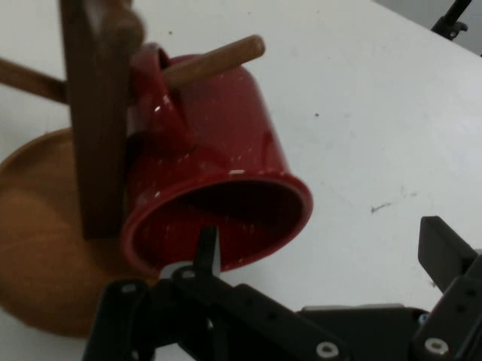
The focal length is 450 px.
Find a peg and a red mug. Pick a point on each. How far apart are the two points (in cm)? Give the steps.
Peg: at (215, 61), depth ≈ 18.3 cm
Red mug: at (227, 150), depth ≈ 20.2 cm
Offset across the image ≈ 3.5 cm
Depth offset = 20.2 - 18.3 = 1.9 cm
Straight-line distance = sqrt(offset across the image^2 + depth offset^2) = sqrt(3.5^2 + 1.9^2) = 4.0 cm
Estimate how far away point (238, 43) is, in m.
0.182
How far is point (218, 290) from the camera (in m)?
0.123
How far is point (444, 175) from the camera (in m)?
0.409
